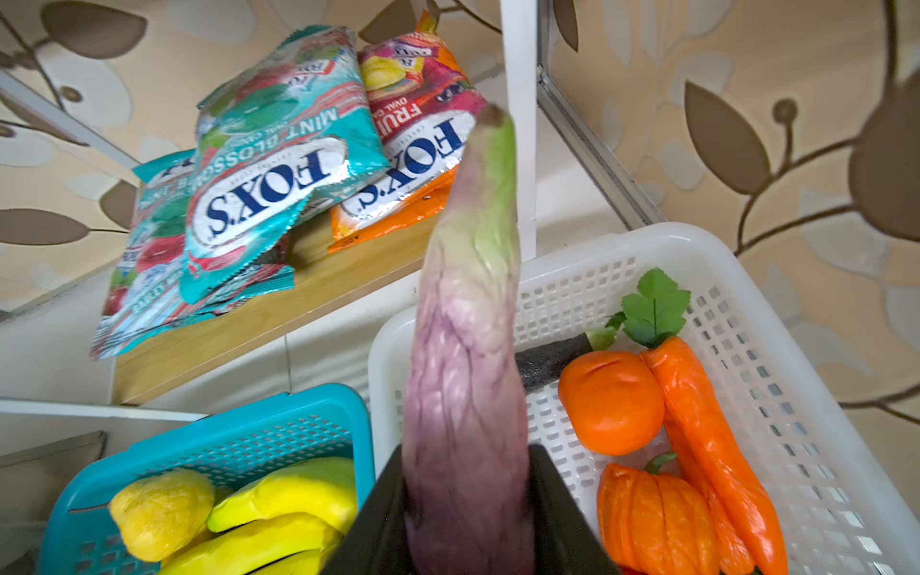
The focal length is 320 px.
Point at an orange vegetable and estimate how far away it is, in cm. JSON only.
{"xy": [611, 396], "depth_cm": 22.7}
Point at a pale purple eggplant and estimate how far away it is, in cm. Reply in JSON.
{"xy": [465, 416], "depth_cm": 6.8}
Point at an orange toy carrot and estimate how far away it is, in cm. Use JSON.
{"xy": [733, 549], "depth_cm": 20.3}
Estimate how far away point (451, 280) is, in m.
0.071
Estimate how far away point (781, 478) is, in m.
0.204
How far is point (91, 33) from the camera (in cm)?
32.5
